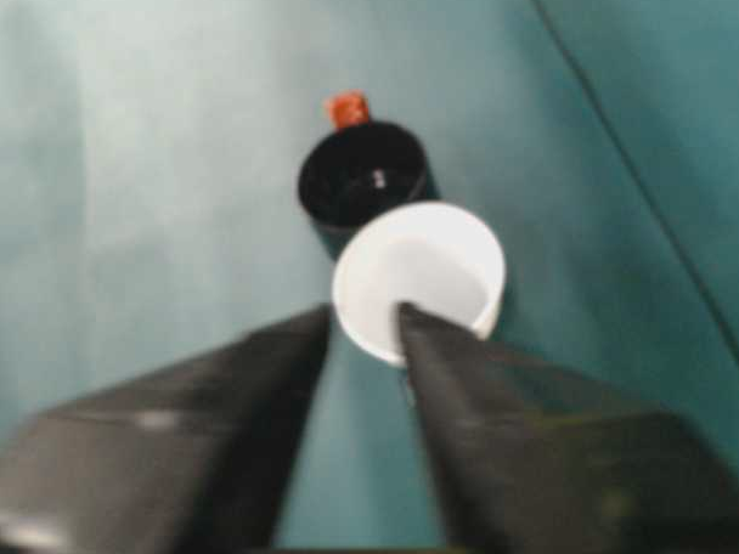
Can you measure the white cup at x=422, y=265 to the point at x=105, y=103 (m)? If it isn't there, say "unknown".
0.332
depth of the point at x=361, y=247
Report lengths in m.
0.373
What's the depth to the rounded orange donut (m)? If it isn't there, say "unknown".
unknown
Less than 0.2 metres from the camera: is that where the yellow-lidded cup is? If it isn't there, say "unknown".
unknown
Is the point at x=693, y=151 farther from the camera than the point at x=3, y=111, or is it the other way around?
point at x=3, y=111
